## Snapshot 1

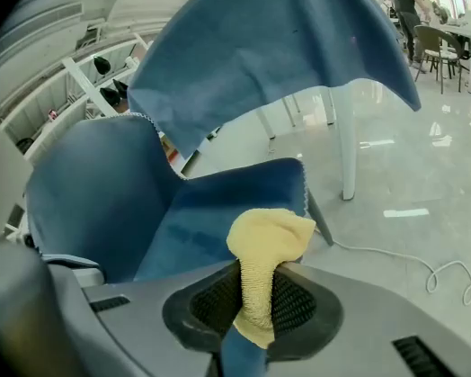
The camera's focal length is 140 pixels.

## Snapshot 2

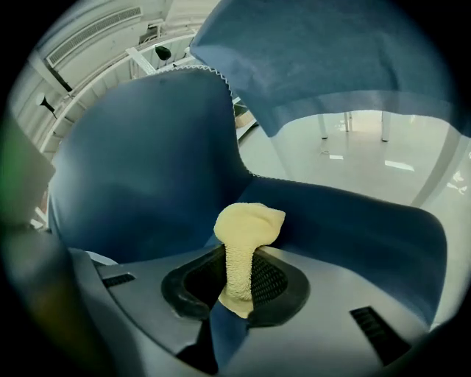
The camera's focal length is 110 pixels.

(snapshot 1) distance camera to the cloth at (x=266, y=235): 10.1 centimetres
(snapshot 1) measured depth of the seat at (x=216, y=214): 24.8 centimetres
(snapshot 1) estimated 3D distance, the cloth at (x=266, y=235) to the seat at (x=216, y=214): 15.9 centimetres
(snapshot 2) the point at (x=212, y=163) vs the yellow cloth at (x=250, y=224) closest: the yellow cloth at (x=250, y=224)
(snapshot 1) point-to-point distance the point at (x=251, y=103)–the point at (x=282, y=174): 23.1 centimetres
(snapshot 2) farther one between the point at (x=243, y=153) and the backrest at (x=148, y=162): the point at (x=243, y=153)
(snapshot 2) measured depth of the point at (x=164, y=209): 16.8 centimetres
